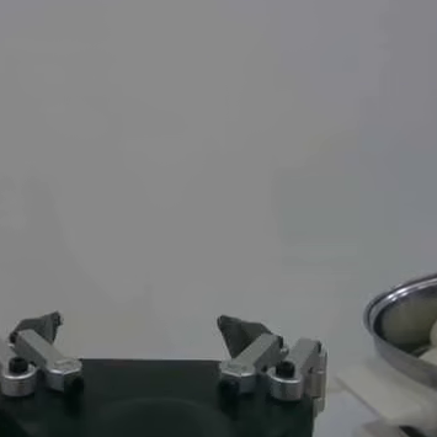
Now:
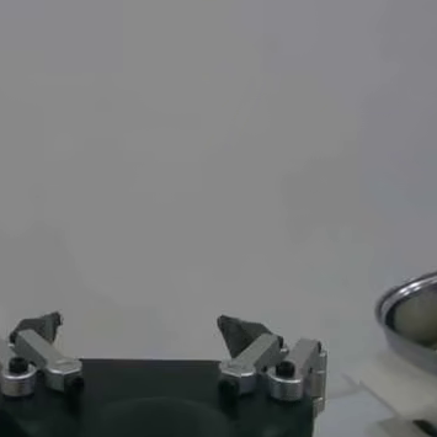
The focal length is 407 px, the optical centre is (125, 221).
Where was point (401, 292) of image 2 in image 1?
[389, 298]
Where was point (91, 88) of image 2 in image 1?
[89, 88]
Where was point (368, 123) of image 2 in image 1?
[361, 129]
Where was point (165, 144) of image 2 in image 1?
[161, 146]
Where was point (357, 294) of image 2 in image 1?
[347, 297]
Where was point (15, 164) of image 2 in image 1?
[11, 163]
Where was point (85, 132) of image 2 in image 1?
[82, 132]
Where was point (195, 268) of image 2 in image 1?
[189, 269]
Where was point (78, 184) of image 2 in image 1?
[74, 184]
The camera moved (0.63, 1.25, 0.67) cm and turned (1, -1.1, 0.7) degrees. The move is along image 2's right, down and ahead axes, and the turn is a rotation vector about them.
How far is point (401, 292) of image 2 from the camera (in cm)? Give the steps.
In image 1: (389, 298)
Lens distortion: too large to triangulate
Depth ~ 41.8 cm
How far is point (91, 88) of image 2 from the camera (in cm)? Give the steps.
In image 1: (89, 88)
Lens distortion: small
With the camera's turn undone = (89, 88) rotated by (-1, 1.1, -0.7) degrees = (95, 96)
Shift in y = 96 - 88 = 8 px, too small to triangulate
Depth ~ 67.7 cm
